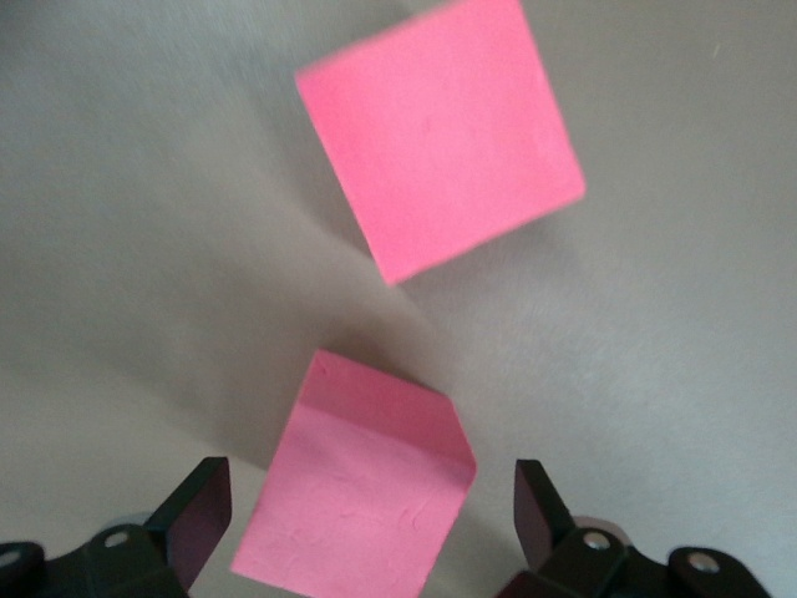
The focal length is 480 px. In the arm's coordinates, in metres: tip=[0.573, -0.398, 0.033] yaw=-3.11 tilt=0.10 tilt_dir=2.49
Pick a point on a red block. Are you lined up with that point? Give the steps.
Red block: pixel (363, 500)
Where the gripper would land: (372, 486)
Gap right in the image ≈ -0.003 m
Gap up in the image ≈ 0.006 m (measured parallel to the ground, though from here the point appears below the landing spot)
Image right, in the arm's axes = (cos(yaw), sin(yaw)) = (cos(-3.11), sin(-3.11)) = (-1.000, -0.032)
Image up, in the arm's axes = (-sin(yaw), cos(yaw)) = (0.032, -1.000)
Move = gap right · image right + gap up · image up = -0.003 · (-1.000, -0.032) + 0.006 · (0.032, -1.000) = (0.003, -0.006) m
Target = tip + move = (0.573, -0.398) + (0.003, -0.006) = (0.576, -0.404) m
Length of the move = √(0.003² + (-0.006)²) = 0.007 m
Lined up (within 0.02 m)? 0.007 < 0.02, so yes
